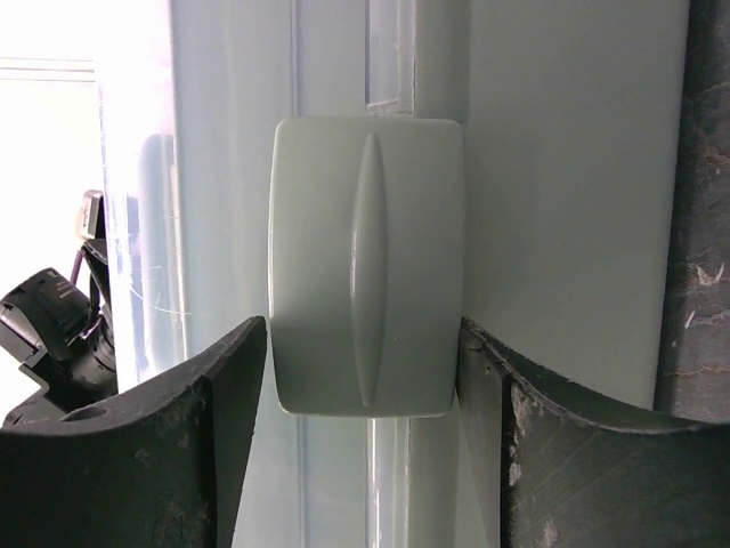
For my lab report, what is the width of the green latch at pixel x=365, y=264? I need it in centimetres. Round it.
6 centimetres
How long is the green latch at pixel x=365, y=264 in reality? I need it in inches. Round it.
3 inches
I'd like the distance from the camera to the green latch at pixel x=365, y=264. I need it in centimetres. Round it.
13 centimetres
